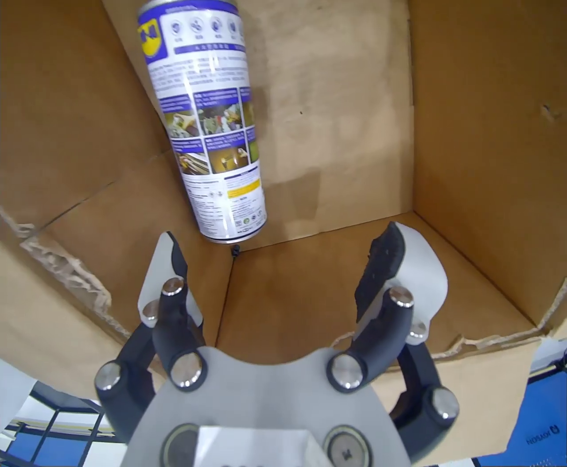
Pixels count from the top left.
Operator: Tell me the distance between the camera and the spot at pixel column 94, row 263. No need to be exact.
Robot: 0.10 m.
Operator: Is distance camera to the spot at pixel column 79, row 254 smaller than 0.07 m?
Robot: No.
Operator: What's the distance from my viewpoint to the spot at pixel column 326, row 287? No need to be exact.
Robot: 0.19 m.
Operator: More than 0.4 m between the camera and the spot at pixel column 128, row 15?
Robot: No.
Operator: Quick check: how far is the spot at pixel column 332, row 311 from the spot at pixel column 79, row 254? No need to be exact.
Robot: 0.17 m.
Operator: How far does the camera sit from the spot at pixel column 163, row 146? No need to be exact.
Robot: 0.18 m.
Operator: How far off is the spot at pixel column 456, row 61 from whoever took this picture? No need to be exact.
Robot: 0.12 m.
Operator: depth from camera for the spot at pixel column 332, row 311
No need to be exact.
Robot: 0.17 m.
